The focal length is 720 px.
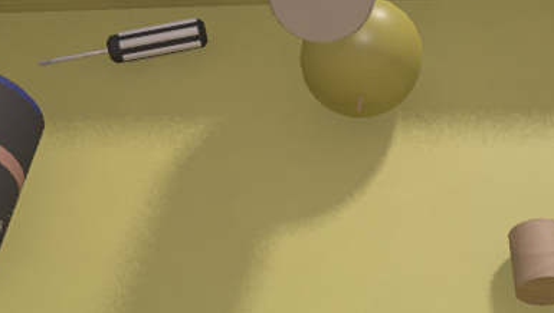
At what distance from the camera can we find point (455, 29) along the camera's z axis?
0.531 meters

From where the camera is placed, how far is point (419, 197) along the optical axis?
1.438 feet

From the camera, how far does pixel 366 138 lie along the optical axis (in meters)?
0.474

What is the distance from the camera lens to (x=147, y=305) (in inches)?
16.24

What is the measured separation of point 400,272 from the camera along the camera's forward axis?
0.407 m

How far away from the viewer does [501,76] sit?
495 mm
